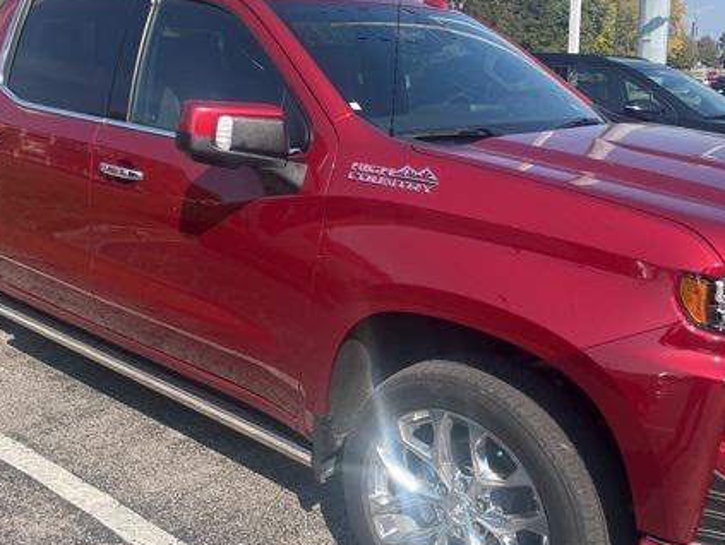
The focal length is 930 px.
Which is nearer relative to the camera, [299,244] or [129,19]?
[299,244]

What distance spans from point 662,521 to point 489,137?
134 centimetres

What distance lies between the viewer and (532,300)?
2343 mm

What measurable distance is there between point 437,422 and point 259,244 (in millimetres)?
835

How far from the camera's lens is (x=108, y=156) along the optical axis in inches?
140

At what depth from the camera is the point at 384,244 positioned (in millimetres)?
2663

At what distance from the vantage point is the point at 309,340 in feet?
9.66

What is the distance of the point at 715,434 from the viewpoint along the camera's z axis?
2146 millimetres

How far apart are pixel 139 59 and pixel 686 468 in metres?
2.59

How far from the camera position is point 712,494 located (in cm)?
221

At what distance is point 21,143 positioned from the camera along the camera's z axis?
4027 mm

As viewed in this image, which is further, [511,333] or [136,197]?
[136,197]

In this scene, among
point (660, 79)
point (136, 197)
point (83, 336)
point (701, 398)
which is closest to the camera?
point (701, 398)

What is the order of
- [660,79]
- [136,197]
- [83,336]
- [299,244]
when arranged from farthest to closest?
[660,79], [83,336], [136,197], [299,244]

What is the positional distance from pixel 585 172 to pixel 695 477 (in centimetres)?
89

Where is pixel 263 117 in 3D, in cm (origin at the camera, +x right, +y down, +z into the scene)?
(-30, -47, 281)

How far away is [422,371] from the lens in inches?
104

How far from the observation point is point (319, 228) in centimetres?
284

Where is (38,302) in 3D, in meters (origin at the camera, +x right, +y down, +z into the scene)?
(-1.51, 0.14, 4.29)

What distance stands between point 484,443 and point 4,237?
8.78ft

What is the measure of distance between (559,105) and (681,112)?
5.31m

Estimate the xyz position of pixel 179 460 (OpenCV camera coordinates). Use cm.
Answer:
(-77, 79, 390)

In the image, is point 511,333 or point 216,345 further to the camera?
point 216,345
